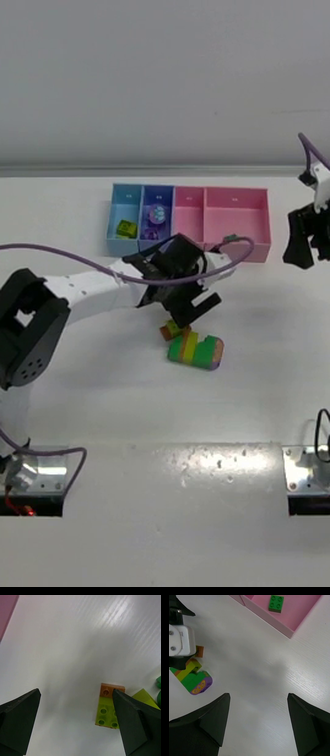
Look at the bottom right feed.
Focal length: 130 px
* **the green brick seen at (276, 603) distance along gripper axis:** 26 cm
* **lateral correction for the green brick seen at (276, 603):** 4 cm to the right
